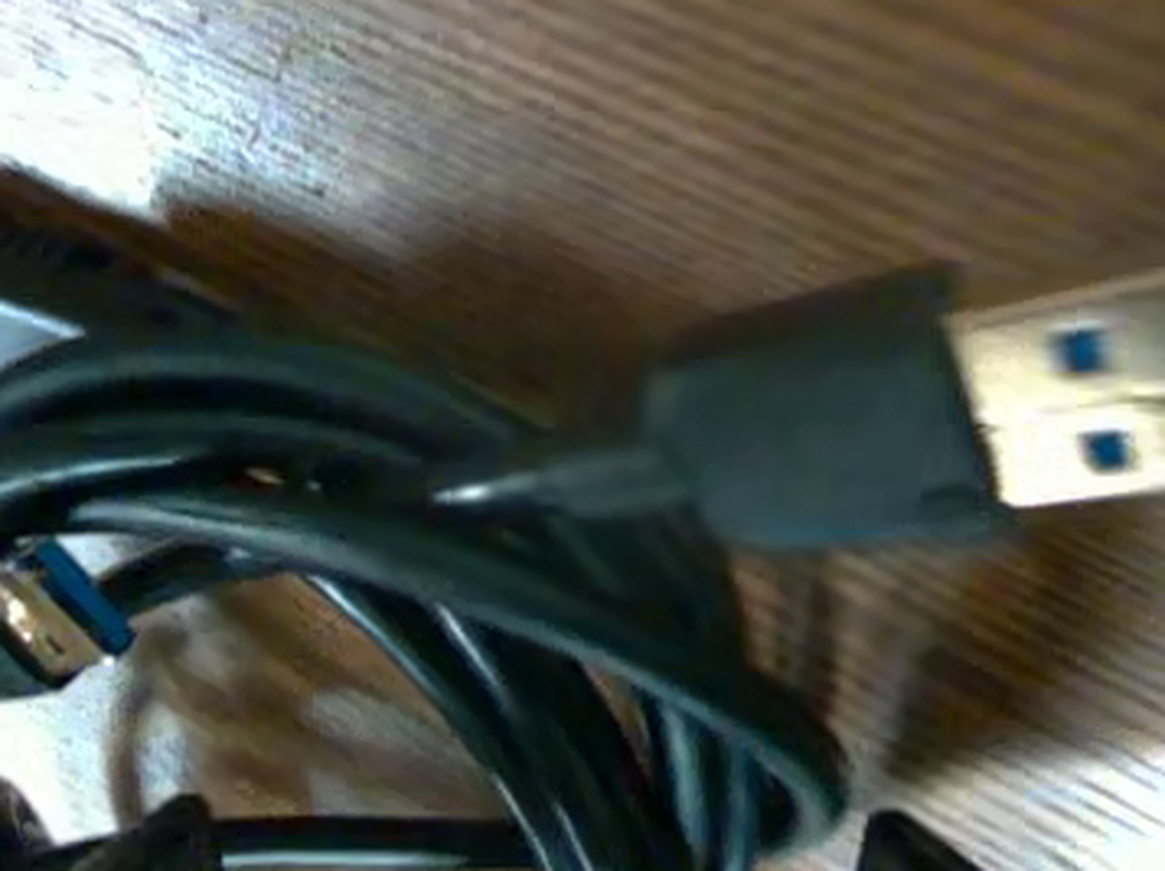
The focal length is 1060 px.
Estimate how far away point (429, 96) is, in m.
0.092
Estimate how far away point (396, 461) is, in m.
0.083
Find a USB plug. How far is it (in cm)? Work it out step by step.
Location: (1078, 409)
Edges: (1085, 288), (1121, 497)
Span in the image = sqrt((1121 - 1085)**2 + (497 - 288)**2) = 212 px
Real span ~ 1.1 cm
Distance = focal length * real span / span in the image = 1060 * 1.1 / 212 = 5.5 cm
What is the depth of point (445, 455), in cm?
8.2
